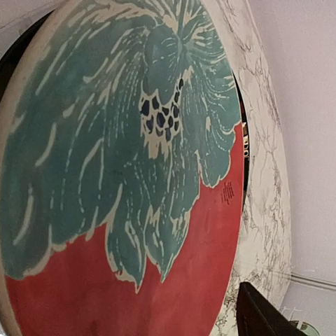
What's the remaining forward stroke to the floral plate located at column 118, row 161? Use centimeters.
The floral plate located at column 118, row 161 is 5.0 centimeters ahead.
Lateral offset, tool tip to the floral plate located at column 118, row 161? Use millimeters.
Something like 28 millimeters left.
